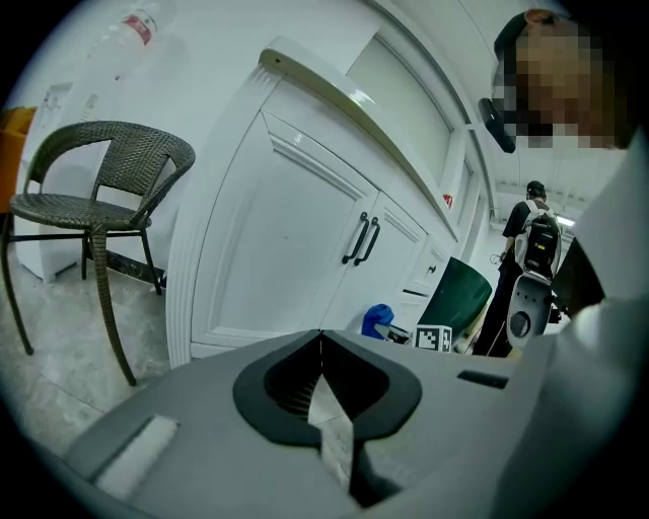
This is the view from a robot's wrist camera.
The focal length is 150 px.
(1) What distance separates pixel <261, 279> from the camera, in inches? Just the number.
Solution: 10.7
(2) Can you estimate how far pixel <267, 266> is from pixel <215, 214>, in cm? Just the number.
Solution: 12.3
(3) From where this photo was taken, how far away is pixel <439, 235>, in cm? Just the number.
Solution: 53.3
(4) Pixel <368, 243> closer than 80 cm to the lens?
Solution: yes
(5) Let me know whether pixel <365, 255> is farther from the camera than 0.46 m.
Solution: no
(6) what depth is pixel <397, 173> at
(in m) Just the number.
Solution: 0.335
